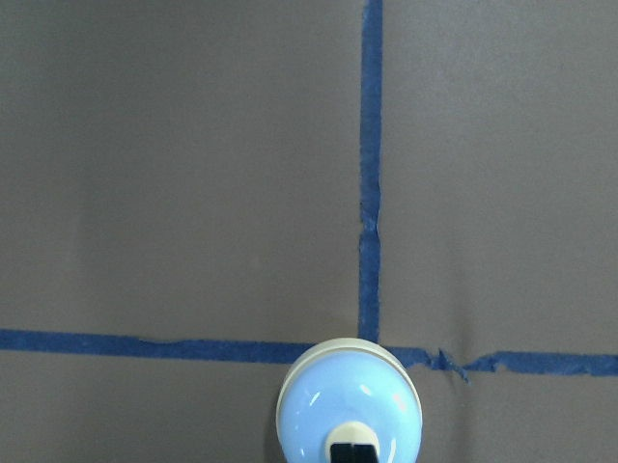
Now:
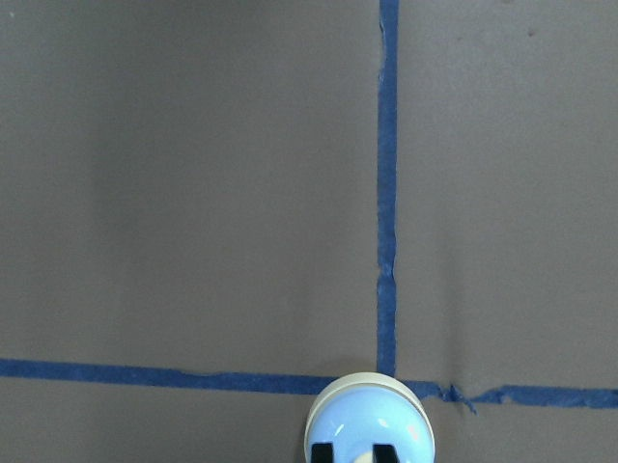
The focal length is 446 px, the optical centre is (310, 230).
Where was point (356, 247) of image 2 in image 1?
[337, 200]
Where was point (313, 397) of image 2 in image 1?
[287, 366]
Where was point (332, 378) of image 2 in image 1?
[309, 345]
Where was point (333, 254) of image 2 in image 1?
[311, 207]
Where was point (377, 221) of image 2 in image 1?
[359, 171]
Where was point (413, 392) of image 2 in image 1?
[398, 359]
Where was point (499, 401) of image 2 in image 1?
[492, 369]
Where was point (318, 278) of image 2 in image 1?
[294, 234]
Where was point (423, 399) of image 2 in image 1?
[409, 367]
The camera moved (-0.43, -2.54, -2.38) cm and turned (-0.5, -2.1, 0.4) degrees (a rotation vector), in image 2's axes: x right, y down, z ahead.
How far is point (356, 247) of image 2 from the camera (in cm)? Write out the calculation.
Match in image 1: (337, 200)
Lens distortion: small
Corrected for the turn = (337, 200) rotated by (0.5, 2.1, -0.4) degrees = (353, 196)
Shift in y = 196 - 247 = -51 px
Pixels from centre = 196 - 230 = -34 px
Depth = (focal length · move down - pixels from centre · move ahead) / shift = (446 · (-2.54) - (-34) · (-2.38)) / (-51) = (-1132.84 - 80.92) / (-51) = -1213.76 / (-51) = 23.8 cm
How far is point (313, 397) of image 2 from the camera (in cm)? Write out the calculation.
Match in image 1: (287, 366)
Lens distortion: small
Corrected for the turn = (287, 366) rotated by (0.5, 2.1, -0.4) degrees = (304, 362)
Shift in y = 362 - 397 = -35 px
Pixels from centre = 362 - 230 = 132 px
Depth = (focal length · move down - pixels from centre · move ahead) / shift = (446 · (-2.54) - 132 · (-2.38)) / (-35) = (-1132.84 - (-314.16)) / (-35) = -818.68 / (-35) = 23.4 cm
